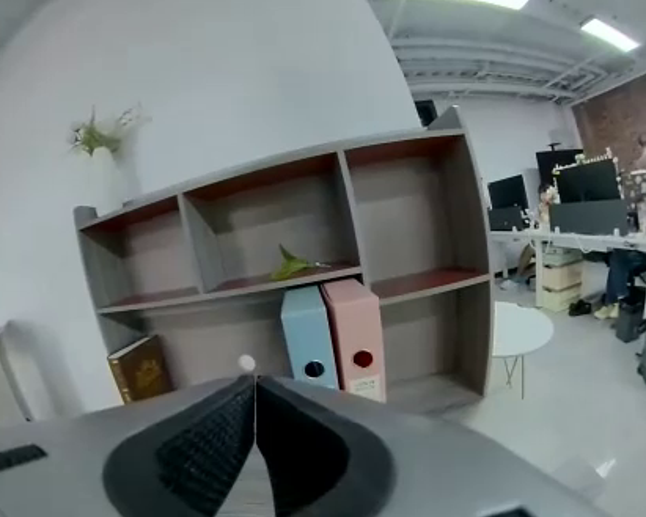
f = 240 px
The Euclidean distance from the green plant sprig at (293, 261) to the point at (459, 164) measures 0.399 m.
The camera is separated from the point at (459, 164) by 0.468 m.
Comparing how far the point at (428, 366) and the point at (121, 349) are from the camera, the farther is the point at (428, 366).
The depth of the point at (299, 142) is 0.540 m.
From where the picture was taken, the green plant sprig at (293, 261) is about 0.474 m away.
